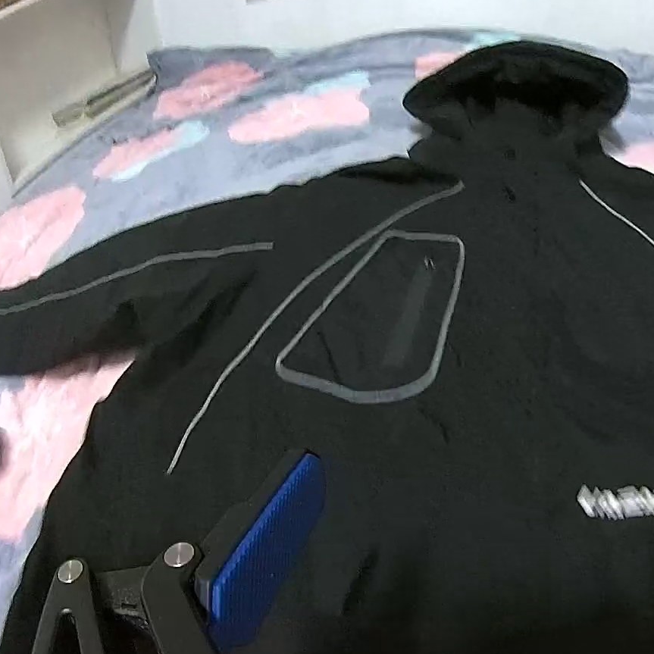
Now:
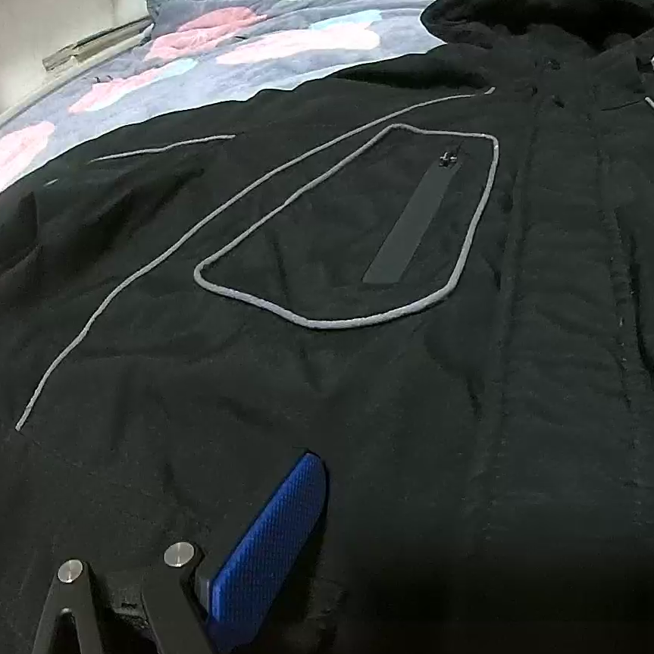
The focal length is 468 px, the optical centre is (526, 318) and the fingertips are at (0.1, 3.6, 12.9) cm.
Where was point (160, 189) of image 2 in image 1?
[228, 290]
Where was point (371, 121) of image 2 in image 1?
[371, 228]
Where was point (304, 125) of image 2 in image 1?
[322, 229]
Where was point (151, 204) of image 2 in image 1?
[224, 303]
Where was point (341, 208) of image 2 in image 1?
[360, 306]
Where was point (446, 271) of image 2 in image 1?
[431, 354]
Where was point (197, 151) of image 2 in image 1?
[248, 257]
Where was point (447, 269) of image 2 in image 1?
[431, 352]
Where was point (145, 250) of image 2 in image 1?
[231, 342]
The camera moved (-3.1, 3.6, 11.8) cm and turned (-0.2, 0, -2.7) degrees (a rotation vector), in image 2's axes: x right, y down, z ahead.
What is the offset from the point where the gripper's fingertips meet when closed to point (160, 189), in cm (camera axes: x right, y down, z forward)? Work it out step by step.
Match in image 1: (228, 290)
Lens distortion: too large to triangulate
Estimated depth ≈ 18.4 cm
Right of the camera ≈ -19.4 cm
Down from the camera ≈ -6.8 cm
Offset = (right, down, depth) − fingertips = (-19.4, -6.8, 18.4) − (0.1, 3.6, 12.9) = (-19.5, -10.4, 5.5) cm
Is that point where the fingertips would close? no
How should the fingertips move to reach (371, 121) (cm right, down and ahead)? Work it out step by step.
Match in image 1: (371, 228)
Lens distortion: too large to triangulate
Estimated depth ≈ 26.5 cm
Right of the camera ≈ -9.8 cm
Down from the camera ≈ -12.4 cm
Offset = (right, down, depth) − fingertips = (-9.8, -12.4, 26.5) − (0.1, 3.6, 12.9) = (-9.9, -16.0, 13.6) cm
Is that point where the fingertips would close? no
